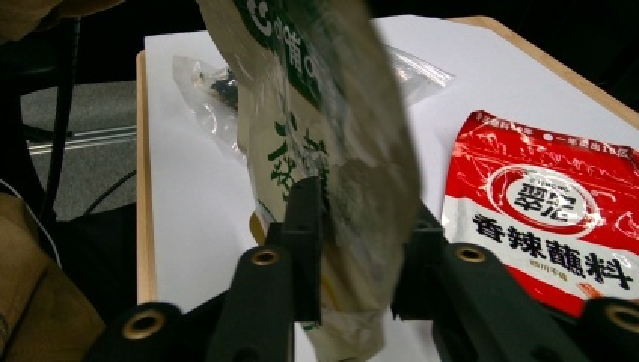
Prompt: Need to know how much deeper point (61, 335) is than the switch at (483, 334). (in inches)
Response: Switch not visible.

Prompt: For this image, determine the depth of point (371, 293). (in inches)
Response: 3.3

